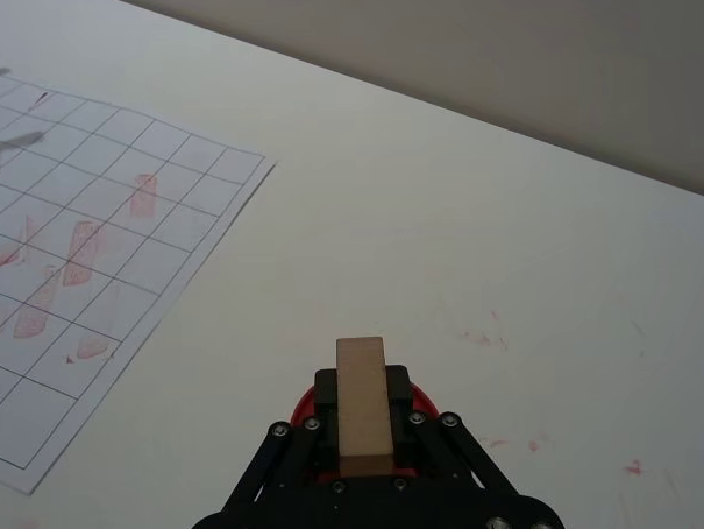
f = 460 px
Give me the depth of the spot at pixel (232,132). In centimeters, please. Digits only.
30
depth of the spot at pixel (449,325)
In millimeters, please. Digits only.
237
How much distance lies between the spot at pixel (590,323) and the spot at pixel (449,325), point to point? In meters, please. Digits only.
0.08
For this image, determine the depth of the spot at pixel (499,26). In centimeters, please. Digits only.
30
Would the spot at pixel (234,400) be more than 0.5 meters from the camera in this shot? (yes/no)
no
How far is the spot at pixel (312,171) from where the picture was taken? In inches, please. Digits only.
12
